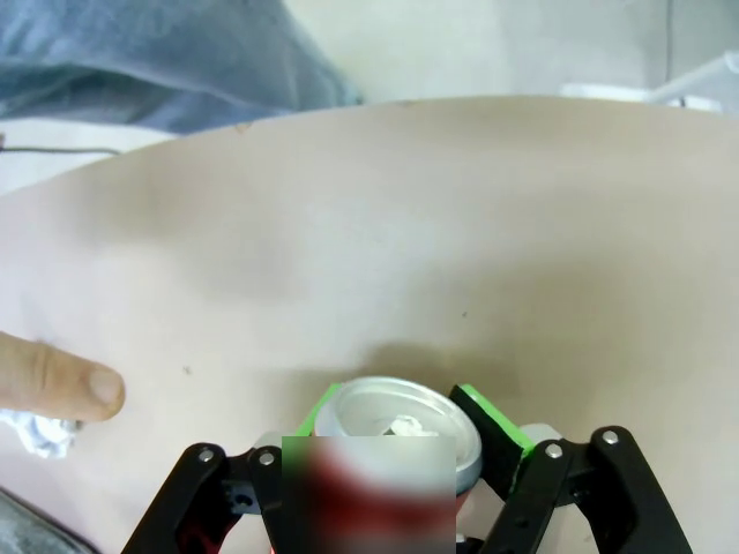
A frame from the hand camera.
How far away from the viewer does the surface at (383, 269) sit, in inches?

Maybe 5.3 in.

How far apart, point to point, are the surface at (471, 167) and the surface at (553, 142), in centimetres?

Around 2.7 cm, point to point.

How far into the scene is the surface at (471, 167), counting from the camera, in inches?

4.8 in or so.

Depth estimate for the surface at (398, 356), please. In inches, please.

Around 5.5 in.

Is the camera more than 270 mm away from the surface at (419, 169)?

no

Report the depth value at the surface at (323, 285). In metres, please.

Roughly 0.138 m from the viewpoint.

